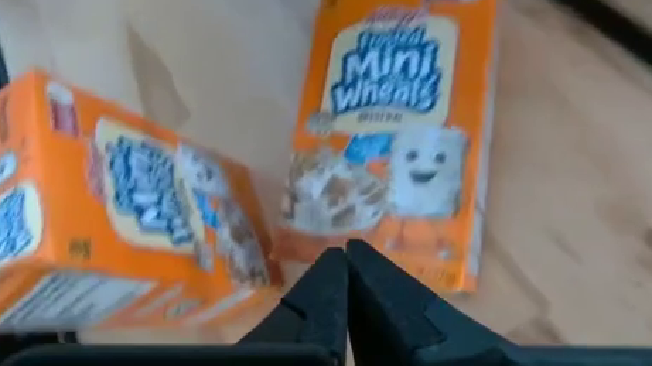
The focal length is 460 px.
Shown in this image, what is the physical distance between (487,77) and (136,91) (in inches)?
9.05

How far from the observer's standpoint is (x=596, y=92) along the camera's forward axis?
0.607ft

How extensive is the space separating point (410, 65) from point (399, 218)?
5.7cm

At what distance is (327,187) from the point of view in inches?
6.82

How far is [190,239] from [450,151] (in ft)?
0.326

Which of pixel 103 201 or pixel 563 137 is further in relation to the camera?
pixel 563 137

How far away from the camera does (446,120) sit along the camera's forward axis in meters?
0.162

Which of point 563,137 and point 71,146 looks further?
point 563,137

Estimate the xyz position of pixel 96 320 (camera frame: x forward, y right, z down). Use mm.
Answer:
(151, -78, 47)

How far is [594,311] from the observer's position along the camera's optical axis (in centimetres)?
16.7

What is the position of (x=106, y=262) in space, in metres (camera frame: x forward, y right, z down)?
(0.131, -0.064, 0.023)

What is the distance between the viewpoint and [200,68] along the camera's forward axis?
0.280 meters

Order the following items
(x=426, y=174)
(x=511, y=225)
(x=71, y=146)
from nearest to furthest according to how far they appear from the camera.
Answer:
(x=71, y=146), (x=426, y=174), (x=511, y=225)

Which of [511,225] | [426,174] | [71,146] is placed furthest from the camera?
[511,225]

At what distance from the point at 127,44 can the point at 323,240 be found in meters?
0.235

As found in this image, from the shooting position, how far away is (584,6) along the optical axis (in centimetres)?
19.5

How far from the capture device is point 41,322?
139 millimetres

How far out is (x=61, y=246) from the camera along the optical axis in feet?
0.393

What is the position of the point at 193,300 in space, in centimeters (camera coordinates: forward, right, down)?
(17.5, -5.2, 4.5)

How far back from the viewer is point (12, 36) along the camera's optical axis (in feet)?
1.279

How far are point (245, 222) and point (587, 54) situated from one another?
0.162 metres

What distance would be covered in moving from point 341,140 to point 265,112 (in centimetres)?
8.8

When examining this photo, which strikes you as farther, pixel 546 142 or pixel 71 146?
pixel 546 142
